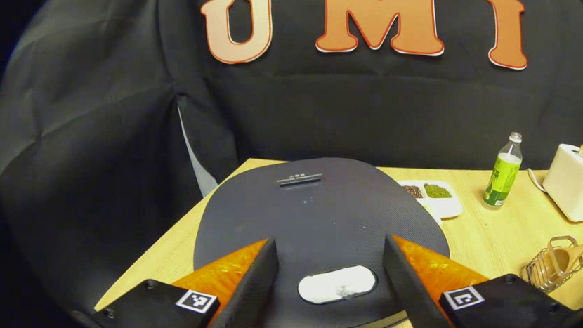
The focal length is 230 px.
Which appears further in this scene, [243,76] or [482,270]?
[243,76]

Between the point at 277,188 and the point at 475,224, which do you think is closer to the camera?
the point at 277,188

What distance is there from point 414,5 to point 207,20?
705 mm

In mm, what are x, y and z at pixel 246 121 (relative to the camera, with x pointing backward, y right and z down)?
(-861, -180, -185)

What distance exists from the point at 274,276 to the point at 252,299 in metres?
0.037

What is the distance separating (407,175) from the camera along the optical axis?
1.925 feet

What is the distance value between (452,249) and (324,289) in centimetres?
34.3

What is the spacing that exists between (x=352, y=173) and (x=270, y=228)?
0.382 feet

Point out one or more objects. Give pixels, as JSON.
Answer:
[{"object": "wire chopstick holder", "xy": [546, 270]}]

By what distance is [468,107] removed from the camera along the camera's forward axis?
1.593ft

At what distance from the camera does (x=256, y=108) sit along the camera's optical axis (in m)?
0.790

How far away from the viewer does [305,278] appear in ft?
0.433

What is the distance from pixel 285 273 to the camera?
0.454ft

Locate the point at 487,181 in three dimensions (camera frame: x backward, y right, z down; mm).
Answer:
(-472, 570, 73)

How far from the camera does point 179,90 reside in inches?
34.81

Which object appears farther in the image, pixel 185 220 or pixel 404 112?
pixel 404 112

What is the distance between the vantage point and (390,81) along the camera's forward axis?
53.8 centimetres

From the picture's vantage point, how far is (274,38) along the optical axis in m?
0.592
